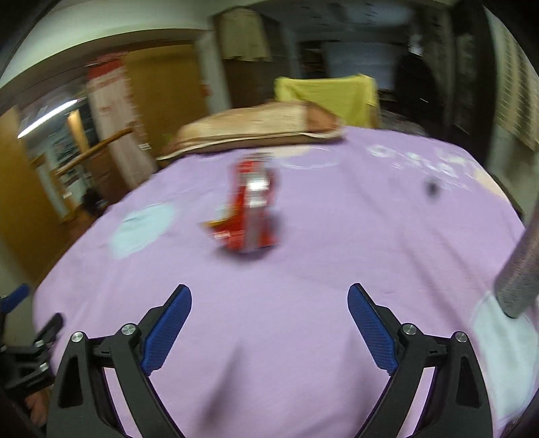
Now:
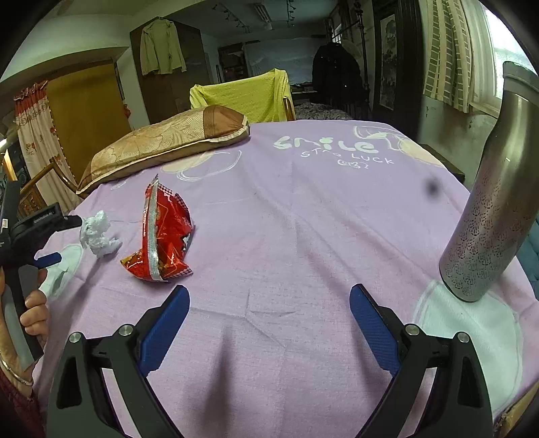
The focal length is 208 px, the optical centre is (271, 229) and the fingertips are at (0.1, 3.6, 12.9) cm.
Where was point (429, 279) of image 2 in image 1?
[486, 289]
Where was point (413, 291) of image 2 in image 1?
[474, 296]
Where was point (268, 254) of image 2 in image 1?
[375, 247]
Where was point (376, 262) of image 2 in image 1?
[453, 267]
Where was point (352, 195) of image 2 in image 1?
[438, 211]
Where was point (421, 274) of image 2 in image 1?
[482, 284]
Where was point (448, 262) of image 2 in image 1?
[501, 279]
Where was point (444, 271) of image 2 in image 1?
[497, 286]
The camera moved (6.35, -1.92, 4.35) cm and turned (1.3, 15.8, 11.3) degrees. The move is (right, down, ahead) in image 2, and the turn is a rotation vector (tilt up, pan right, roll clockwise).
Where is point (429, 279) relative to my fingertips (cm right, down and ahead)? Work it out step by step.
Same point in image 1: (486, 289)
Lens distortion: too large to triangulate
Depth by eye ≈ 14.4 cm
Right of the camera ≈ 14.3 cm
Down from the camera ≈ 4.5 cm
From the fingertips = (right, down, depth) - fingertips = (14.3, 4.5, 14.4) - (0.1, 3.6, 12.9) = (14.2, 0.9, 1.5) cm
Between the fingers? no
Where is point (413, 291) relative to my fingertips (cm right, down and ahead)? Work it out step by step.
Same point in image 1: (474, 296)
Lens distortion: too large to triangulate
Depth by eye ≈ 14.3 cm
Right of the camera ≈ 12.3 cm
Down from the camera ≈ 5.3 cm
From the fingertips = (right, down, depth) - fingertips = (12.3, 5.3, 14.3) - (0.1, 3.6, 12.9) = (12.2, 1.7, 1.4) cm
Between the fingers? no
